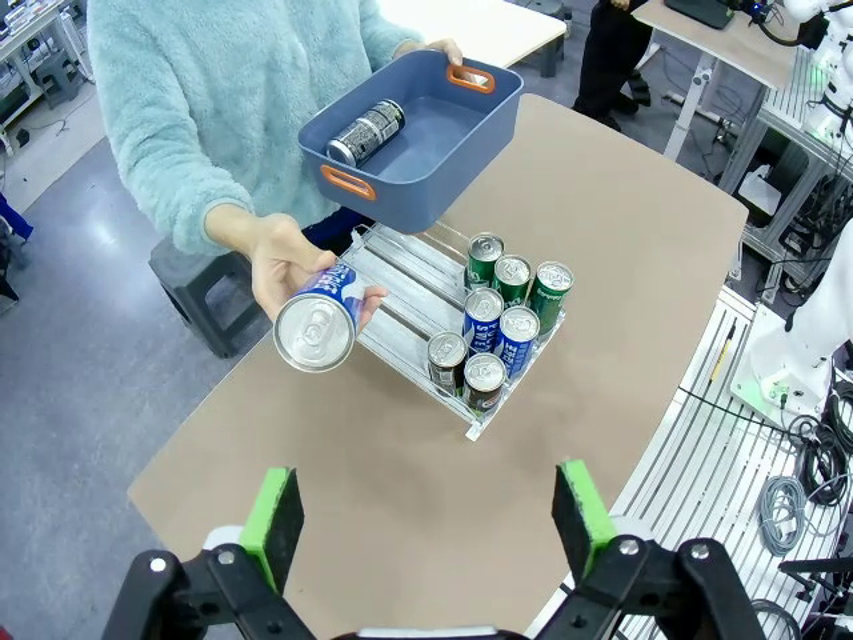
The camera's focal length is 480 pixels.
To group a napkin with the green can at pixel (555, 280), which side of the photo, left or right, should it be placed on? Right.
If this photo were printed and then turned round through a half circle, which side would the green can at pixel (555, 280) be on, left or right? Left.
